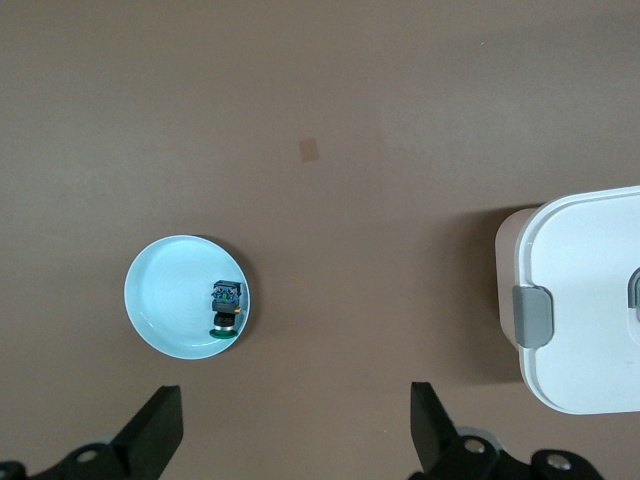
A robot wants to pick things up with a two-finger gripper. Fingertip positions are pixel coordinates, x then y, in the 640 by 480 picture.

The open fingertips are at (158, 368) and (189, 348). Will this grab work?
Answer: No

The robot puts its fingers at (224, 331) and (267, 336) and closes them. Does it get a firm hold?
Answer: No

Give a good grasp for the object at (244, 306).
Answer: [[208, 322], [229, 352]]

